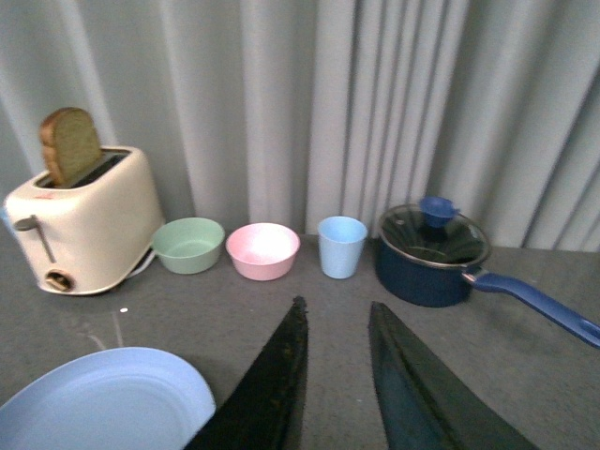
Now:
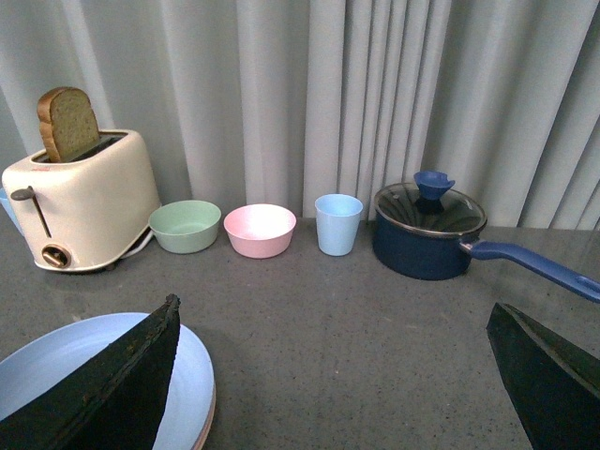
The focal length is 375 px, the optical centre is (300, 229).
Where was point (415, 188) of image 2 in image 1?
[420, 213]
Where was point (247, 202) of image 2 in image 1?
[250, 218]
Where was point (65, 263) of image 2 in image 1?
[68, 288]
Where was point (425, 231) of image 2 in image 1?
[428, 262]
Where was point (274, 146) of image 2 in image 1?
[277, 165]
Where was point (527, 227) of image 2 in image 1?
[531, 248]
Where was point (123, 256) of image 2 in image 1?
[125, 277]
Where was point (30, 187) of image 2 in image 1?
[33, 216]
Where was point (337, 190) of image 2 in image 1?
[342, 207]
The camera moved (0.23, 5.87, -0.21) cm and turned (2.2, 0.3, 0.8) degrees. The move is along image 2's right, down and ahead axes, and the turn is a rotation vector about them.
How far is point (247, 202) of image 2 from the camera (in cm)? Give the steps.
Same point in image 1: (250, 218)
Lens distortion: small
With the camera's turn undone = (250, 218) rotated by (-2.2, -0.3, -0.8) degrees = (248, 233)
Shift in y = 233 - 202 = 31 px
Pixels from centre = 233 - 229 = 4 px
Depth = (focal length * move down - pixels from centre * move ahead) / shift = (375 * 5.87 - 4 * (-0.21)) / 31 = (2201.25 - (-0.84)) / 31 = 2202.09 / 31 = 71.0 cm
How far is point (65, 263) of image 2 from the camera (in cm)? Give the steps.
Same point in image 1: (68, 288)
Lens distortion: small
With the camera's turn undone = (68, 288) rotated by (-2.2, -0.3, -0.8) degrees = (65, 306)
Shift in y = 306 - 263 = 43 px
Pixels from centre = 306 - 229 = 77 px
Depth = (focal length * move down - pixels from centre * move ahead) / shift = (375 * 5.87 - 77 * (-0.21)) / 43 = (2201.25 - (-16.17)) / 43 = 2217.42 / 43 = 51.6 cm
